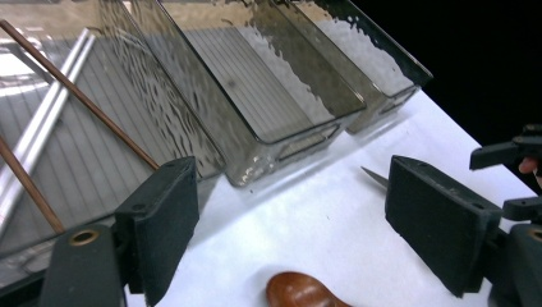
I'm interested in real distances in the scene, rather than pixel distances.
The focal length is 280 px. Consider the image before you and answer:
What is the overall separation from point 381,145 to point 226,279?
0.946 feet

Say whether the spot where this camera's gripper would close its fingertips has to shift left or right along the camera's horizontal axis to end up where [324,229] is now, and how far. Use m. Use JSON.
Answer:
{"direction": "right", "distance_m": 0.045}

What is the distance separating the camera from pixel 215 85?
236mm

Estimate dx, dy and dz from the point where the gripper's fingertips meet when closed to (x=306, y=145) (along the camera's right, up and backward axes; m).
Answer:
(0.028, 0.016, -0.180)

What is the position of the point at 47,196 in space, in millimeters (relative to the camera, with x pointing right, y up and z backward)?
(-165, -31, -203)

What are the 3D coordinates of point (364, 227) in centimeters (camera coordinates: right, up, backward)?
(10.4, -8.1, -30.4)

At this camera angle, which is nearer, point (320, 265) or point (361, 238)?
point (320, 265)

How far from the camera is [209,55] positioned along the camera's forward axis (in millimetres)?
366

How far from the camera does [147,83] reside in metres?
0.255

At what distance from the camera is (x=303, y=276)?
0.228 meters

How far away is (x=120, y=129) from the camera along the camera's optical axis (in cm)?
24.6

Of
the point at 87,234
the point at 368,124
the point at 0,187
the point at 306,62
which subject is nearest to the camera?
the point at 87,234

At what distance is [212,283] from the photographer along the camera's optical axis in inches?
8.48

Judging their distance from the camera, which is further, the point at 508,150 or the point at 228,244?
the point at 508,150

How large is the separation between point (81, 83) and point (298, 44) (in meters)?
0.242

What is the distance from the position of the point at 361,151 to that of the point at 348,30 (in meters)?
0.246

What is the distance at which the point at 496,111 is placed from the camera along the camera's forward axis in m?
0.651

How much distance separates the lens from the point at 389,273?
28.2 cm

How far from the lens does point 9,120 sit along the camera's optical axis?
223mm

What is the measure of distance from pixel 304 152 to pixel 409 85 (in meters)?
0.258

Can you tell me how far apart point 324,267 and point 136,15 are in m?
0.341

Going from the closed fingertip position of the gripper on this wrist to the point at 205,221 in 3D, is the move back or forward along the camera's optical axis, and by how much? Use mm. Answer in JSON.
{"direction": "forward", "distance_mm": 127}

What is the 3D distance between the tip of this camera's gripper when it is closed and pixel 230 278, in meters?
0.149

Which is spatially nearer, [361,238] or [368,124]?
[361,238]

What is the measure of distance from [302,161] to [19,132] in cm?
26.1

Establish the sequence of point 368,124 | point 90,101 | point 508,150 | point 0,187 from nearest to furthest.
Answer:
point 0,187, point 90,101, point 508,150, point 368,124

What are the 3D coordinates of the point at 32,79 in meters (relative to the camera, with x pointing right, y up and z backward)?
(-0.217, 0.067, -0.250)
